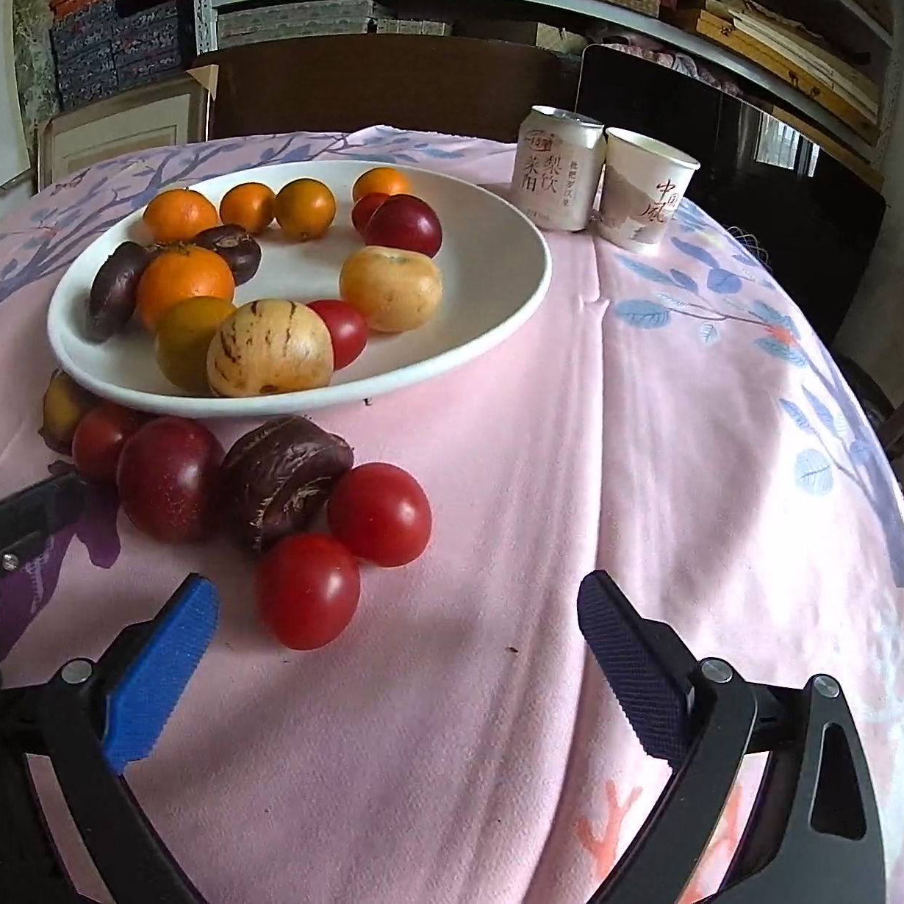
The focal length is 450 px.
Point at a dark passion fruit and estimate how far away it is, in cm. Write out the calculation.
Pixel: (281, 480)
Edge pixels: (234, 539), (314, 423)
Size in pixels = √((314 − 234)² + (539 − 423)²) = 141 px
Real size ≈ 4.0 cm
Depth = focal length × real size ÷ size in pixels = 450 × 4.0 ÷ 141 = 12.8 cm
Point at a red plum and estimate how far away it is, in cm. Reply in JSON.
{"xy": [170, 476], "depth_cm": 11.7}
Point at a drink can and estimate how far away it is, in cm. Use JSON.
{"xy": [557, 170], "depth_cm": 25.2}
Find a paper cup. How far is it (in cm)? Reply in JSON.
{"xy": [646, 190], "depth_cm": 23.9}
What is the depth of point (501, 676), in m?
0.113
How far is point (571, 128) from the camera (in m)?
0.231
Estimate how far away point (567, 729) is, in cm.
10.1
